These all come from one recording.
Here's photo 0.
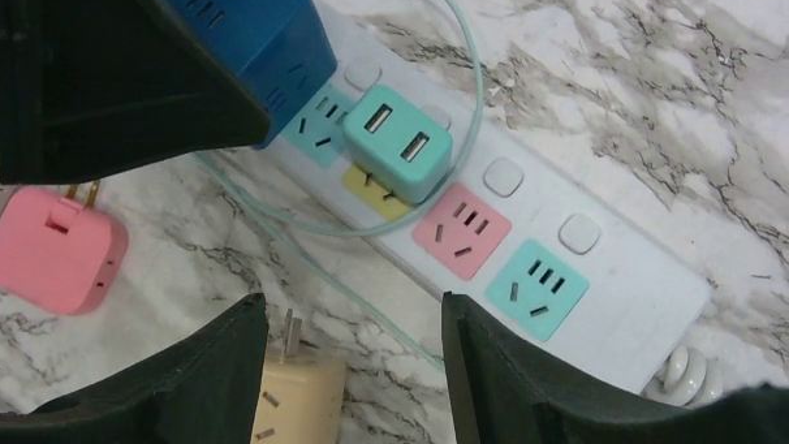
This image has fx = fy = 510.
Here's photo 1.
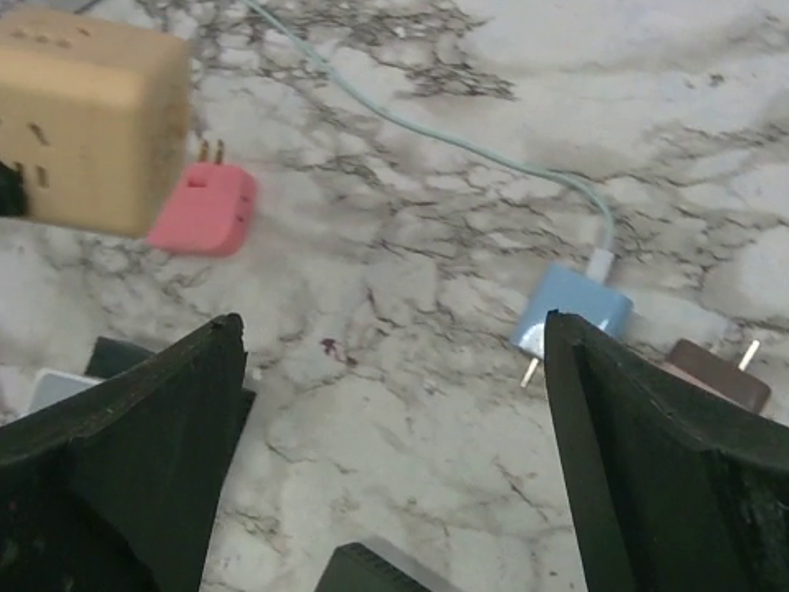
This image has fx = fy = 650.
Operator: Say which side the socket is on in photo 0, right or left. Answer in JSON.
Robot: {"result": "right"}
